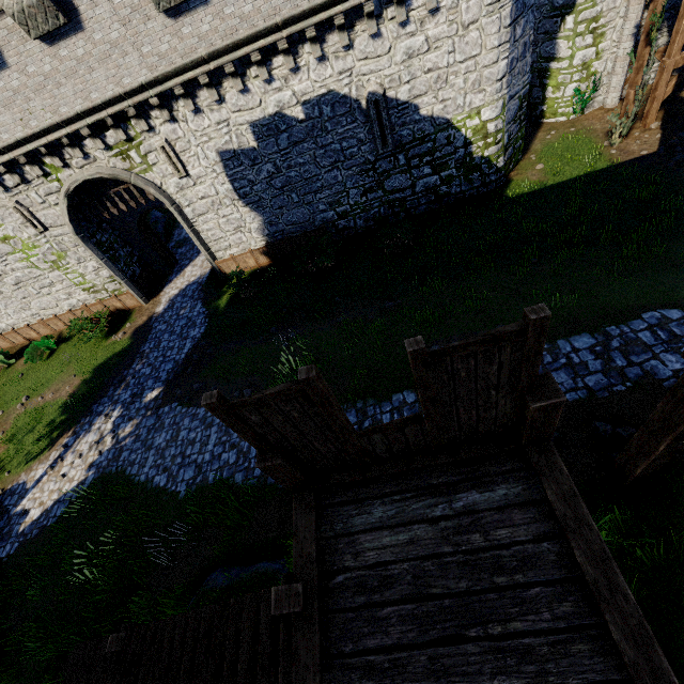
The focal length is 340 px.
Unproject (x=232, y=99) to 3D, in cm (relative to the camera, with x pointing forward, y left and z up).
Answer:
(1277, 409, 904)

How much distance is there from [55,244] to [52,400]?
745 cm

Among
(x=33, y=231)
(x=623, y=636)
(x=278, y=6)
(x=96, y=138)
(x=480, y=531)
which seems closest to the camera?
(x=623, y=636)

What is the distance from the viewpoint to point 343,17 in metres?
11.1

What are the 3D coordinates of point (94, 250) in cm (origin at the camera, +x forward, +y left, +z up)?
(1662, 1203, 444)

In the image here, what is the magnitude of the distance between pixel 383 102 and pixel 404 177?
3.21m

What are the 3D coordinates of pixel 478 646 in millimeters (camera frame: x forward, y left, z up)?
(3242, -1292, -2883)

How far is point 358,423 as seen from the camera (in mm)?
8781

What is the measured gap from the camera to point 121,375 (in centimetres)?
1588

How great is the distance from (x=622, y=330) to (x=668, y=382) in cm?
135

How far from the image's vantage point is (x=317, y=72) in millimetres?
12383

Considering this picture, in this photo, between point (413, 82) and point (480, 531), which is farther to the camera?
point (413, 82)

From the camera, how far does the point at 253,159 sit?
14.4 meters

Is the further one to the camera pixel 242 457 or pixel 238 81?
pixel 238 81

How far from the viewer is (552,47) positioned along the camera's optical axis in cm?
1633

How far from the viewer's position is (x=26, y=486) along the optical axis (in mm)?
13281

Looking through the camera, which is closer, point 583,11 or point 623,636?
point 623,636

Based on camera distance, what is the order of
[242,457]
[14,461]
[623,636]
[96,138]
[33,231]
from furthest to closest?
[33,231] → [14,461] → [96,138] → [242,457] → [623,636]

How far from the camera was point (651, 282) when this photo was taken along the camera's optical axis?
29.6 ft

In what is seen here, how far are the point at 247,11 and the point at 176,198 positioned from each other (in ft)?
24.5

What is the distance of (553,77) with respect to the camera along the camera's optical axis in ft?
56.1

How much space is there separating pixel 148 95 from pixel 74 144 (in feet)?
12.6

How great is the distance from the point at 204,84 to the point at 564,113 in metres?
17.7
